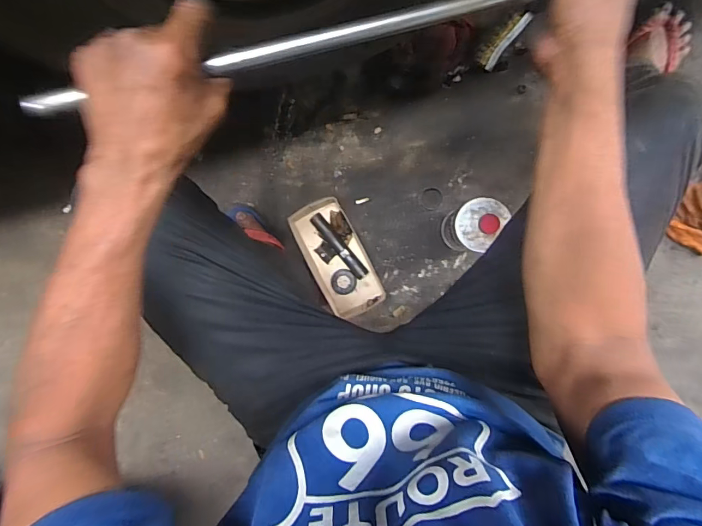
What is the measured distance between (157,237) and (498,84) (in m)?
0.681

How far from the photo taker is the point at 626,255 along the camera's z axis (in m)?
0.330

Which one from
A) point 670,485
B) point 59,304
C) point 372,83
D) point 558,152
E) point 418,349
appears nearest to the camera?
point 670,485

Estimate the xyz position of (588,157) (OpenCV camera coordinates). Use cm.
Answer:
(18.6, -8.3, 33.2)

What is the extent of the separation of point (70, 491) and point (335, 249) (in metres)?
0.583

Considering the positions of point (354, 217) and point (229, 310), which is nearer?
point (229, 310)

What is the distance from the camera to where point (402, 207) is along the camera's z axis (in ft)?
2.763

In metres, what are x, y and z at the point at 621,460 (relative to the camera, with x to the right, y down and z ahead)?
(0.163, 0.119, 0.260)

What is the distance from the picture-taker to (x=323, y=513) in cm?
28.2

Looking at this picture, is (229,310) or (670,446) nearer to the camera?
(670,446)

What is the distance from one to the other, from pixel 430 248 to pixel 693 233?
1.524 ft

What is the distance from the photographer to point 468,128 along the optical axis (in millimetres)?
820

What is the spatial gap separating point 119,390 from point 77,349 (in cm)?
5.6

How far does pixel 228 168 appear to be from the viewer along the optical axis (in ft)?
2.801

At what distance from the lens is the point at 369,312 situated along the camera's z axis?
852mm

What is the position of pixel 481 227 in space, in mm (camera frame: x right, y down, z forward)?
(195, -54, 635)

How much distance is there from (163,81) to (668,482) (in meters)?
0.383

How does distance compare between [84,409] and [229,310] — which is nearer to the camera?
[84,409]

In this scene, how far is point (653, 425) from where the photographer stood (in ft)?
0.877

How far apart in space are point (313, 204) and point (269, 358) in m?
0.412

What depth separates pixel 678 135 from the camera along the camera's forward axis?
15.24 inches

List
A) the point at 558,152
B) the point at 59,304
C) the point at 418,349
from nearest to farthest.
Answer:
the point at 59,304
the point at 558,152
the point at 418,349

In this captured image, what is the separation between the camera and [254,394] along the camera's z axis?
477mm
